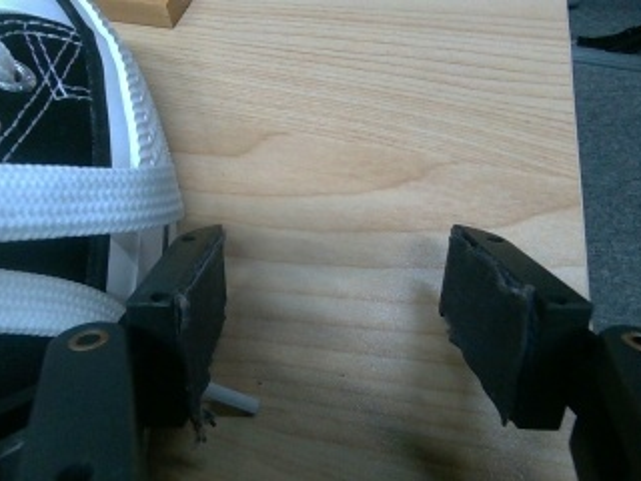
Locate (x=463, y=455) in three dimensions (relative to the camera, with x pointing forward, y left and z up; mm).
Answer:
(96, -31, -47)

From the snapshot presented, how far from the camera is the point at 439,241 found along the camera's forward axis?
0.401 feet

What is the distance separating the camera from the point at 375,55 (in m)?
0.161

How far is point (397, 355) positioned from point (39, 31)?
0.116 meters

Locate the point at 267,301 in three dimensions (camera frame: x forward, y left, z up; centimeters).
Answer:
(11.3, 1.4, -1.6)

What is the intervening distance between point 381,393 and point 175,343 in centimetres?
5.5

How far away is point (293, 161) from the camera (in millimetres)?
136

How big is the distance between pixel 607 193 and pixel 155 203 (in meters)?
0.955

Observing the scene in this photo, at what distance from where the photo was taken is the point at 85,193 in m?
0.071

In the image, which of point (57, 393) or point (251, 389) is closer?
point (57, 393)

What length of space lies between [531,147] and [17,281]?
0.140m

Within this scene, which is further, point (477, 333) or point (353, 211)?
point (353, 211)

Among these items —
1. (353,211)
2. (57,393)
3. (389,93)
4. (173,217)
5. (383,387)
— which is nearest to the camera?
(57,393)

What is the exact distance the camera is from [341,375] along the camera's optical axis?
10.3 cm

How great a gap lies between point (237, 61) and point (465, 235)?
0.374ft

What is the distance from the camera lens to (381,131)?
14.2cm

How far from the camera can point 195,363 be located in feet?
0.229

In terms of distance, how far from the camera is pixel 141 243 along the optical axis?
0.080 m

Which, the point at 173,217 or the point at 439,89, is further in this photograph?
the point at 439,89

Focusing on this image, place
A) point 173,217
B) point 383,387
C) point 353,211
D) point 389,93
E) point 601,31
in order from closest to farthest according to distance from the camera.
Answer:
point 173,217
point 383,387
point 353,211
point 389,93
point 601,31

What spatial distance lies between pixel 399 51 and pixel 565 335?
0.127 meters

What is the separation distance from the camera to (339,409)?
10.0cm

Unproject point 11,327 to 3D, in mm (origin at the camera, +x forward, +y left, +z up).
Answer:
(66, 49, -14)
